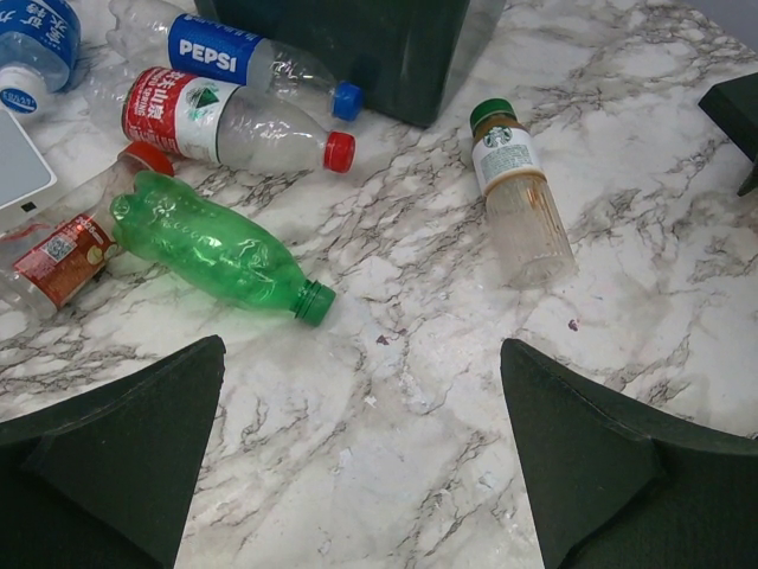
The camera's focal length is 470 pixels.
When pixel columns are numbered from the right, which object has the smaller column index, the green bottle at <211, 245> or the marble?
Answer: The marble.
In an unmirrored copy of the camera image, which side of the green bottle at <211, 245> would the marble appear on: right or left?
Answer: Right.
